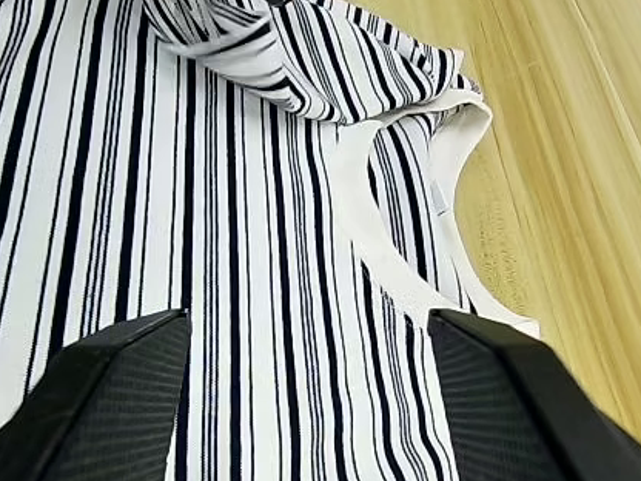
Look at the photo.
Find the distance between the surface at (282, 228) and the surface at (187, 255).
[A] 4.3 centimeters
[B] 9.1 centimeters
A
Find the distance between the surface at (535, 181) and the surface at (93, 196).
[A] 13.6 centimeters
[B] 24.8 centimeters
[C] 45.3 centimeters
B
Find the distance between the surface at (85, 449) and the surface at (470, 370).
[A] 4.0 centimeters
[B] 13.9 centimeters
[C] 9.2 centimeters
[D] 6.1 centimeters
D
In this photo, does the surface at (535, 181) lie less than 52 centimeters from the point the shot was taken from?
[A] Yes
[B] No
A
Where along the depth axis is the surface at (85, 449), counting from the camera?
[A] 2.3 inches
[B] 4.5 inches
A
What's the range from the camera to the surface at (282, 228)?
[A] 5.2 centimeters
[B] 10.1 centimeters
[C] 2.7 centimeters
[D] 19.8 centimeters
D
